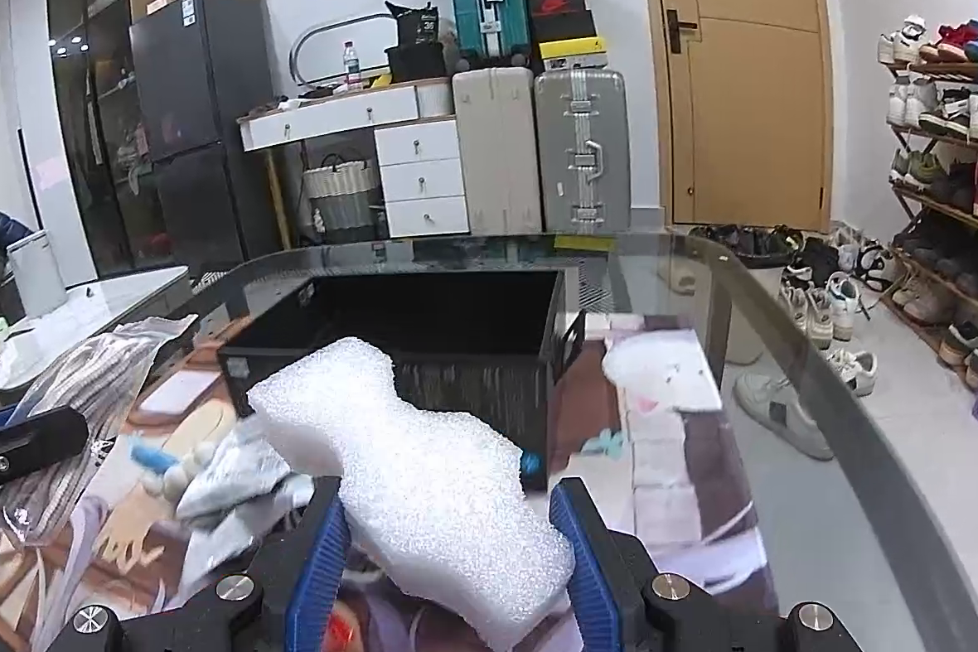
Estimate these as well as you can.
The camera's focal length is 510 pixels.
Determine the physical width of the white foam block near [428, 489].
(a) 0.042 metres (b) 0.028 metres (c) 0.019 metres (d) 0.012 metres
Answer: (a)
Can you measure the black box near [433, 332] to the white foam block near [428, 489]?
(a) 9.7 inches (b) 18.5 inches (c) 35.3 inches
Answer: (a)
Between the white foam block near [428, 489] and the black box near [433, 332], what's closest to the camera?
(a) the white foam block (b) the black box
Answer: (a)
